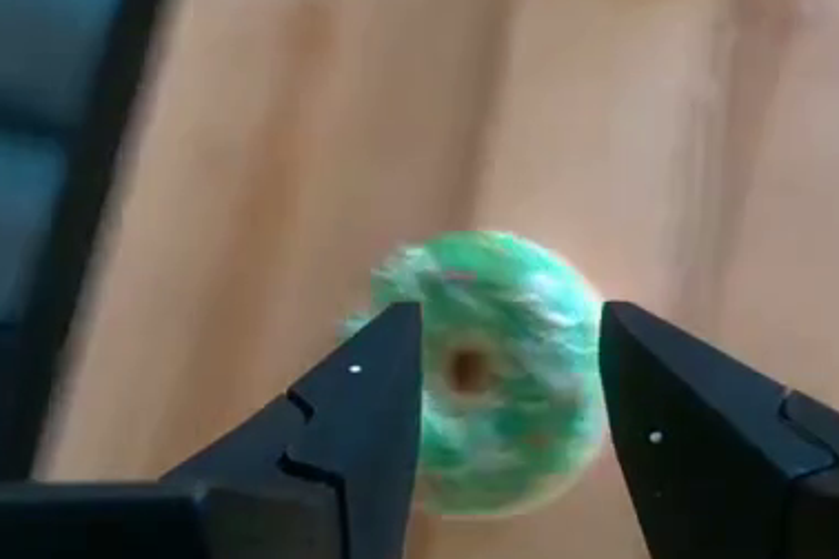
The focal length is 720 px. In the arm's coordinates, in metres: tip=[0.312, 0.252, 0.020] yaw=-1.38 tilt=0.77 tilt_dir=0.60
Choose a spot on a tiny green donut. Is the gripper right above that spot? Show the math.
Tiny green donut: pixel (482, 373)
Going straight down, the gripper lands at: (538, 339)
Error right in the image ≈ -0.010 m
Error up in the image ≈ -0.004 m
Image right, in the arm's axes = (cos(yaw), sin(yaw)) = (cos(-1.38), sin(-1.38)) = (0.190, -0.982)
Image up, in the arm's axes = (-sin(yaw), cos(yaw)) = (0.982, 0.190)
Move = error right · image right + error up · image up = -0.010 · (0.190, -0.982) + (-0.004) · (0.982, 0.190) = (-0.006, 0.009) m
Goal = tip + move = (0.312, 0.252) + (-0.006, 0.009) = (0.306, 0.261) m
Distance to move = √((-0.006)² + 0.009²) = 0.011 m
Lined up (within 0.02 m)? 0.011 < 0.02, so yes
